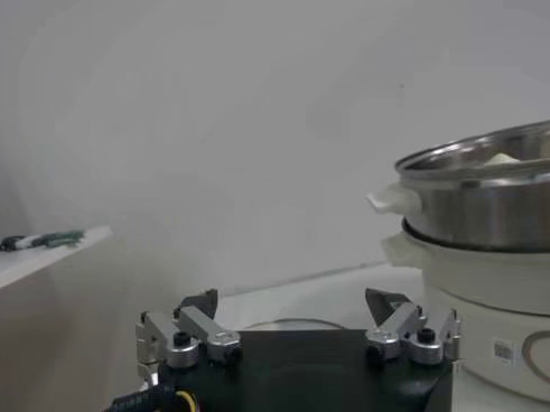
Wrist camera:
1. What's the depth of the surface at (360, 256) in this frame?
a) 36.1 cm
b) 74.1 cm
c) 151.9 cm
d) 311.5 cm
b
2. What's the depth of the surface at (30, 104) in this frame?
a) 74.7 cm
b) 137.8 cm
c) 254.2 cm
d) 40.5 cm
a
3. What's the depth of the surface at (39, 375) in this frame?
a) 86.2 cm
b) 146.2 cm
a
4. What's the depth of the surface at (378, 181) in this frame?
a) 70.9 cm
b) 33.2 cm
a
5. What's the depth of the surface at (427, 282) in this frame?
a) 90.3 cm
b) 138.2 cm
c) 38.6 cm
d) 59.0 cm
c
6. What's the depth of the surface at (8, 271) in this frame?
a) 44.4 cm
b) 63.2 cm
a
